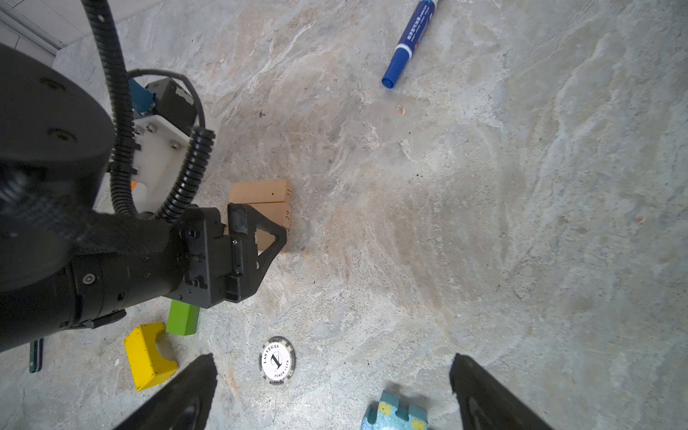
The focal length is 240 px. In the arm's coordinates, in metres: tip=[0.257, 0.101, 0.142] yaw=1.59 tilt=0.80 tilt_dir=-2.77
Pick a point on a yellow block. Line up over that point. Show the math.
Yellow block: at (154, 369)
Where the gripper would land: (378, 332)
Gap right in the picture ≈ -0.234 m
Gap up in the picture ≈ -0.039 m
Picture right, in the arm's axes = (cos(yaw), sin(yaw)) = (cos(1.59), sin(1.59)) = (-0.019, 1.000)
Picture up, in the arm's axes = (-sin(yaw), cos(yaw)) = (-1.000, -0.019)
Move = gap right · picture right + gap up · picture up = -0.234 · (-0.019, 1.000) + (-0.039) · (-1.000, -0.019) = (0.043, -0.233) m
New position = tip + move = (0.257, 0.101) + (0.043, -0.233) = (0.300, -0.132) m
Length of the move = √(0.043² + (-0.233)²) = 0.237 m
Already lined up (within 0.02 m)? 0.237 ≥ 0.02, so no
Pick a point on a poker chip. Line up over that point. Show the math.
Poker chip: at (278, 357)
Where the gripper would land: (378, 332)
Gap right in the picture ≈ -0.099 m
Gap up in the picture ≈ -0.024 m
Picture right, in the arm's axes = (cos(yaw), sin(yaw)) = (cos(1.59), sin(1.59)) = (-0.019, 1.000)
Picture up, in the arm's axes = (-sin(yaw), cos(yaw)) = (-1.000, -0.019)
Move = gap right · picture right + gap up · picture up = -0.099 · (-0.019, 1.000) + (-0.024) · (-1.000, -0.019) = (0.026, -0.099) m
New position = tip + move = (0.257, 0.101) + (0.026, -0.099) = (0.283, 0.002) m
Length of the move = √(0.026² + (-0.099)²) = 0.102 m
Already lined up (within 0.02 m)? 0.102 ≥ 0.02, so no
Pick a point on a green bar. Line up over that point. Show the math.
Green bar: at (182, 320)
Where the gripper would land: (378, 332)
Gap right in the picture ≈ -0.214 m
Gap up in the picture ≈ 0.008 m
Picture right, in the arm's axes = (cos(yaw), sin(yaw)) = (cos(1.59), sin(1.59)) = (-0.019, 1.000)
Picture up, in the arm's axes = (-sin(yaw), cos(yaw)) = (-1.000, -0.019)
Move = gap right · picture right + gap up · picture up = -0.214 · (-0.019, 1.000) + 0.008 · (-1.000, -0.019) = (-0.004, -0.214) m
New position = tip + move = (0.257, 0.101) + (-0.004, -0.214) = (0.253, -0.113) m
Length of the move = √((-0.004)² + (-0.214)²) = 0.214 m
Already lined up (within 0.02 m)? 0.214 ≥ 0.02, so no
